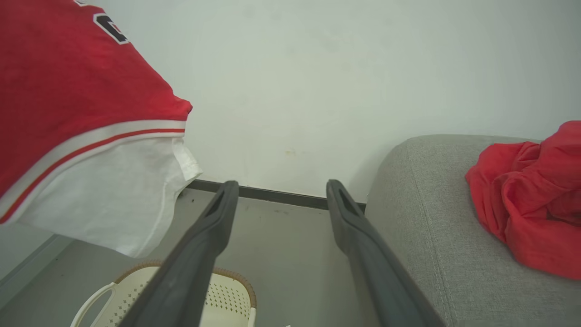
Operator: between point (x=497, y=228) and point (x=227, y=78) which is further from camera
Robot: point (x=227, y=78)
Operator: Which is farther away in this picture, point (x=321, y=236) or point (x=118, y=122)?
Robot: point (x=321, y=236)
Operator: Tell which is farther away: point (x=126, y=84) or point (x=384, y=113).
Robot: point (x=384, y=113)
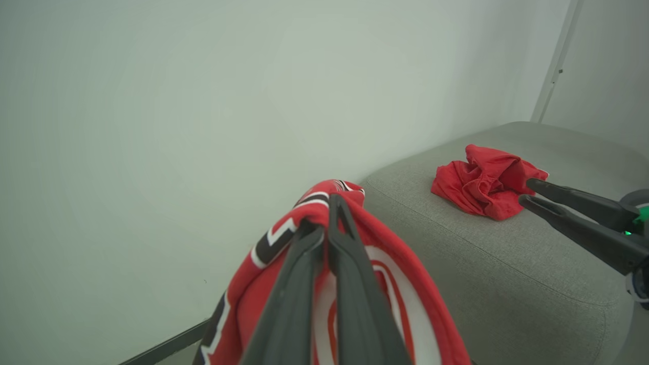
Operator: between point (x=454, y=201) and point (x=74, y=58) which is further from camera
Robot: point (x=454, y=201)
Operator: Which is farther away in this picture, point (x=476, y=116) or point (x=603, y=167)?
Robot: point (x=476, y=116)
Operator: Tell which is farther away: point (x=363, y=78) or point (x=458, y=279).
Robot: point (x=363, y=78)
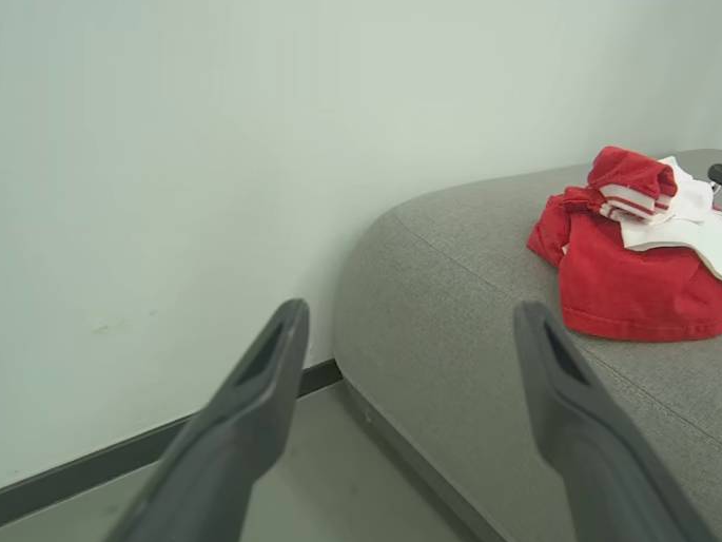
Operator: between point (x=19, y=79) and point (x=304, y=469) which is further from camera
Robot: point (x=304, y=469)
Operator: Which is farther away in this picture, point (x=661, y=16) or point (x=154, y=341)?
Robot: point (x=661, y=16)
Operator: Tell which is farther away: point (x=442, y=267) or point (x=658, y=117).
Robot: point (x=658, y=117)
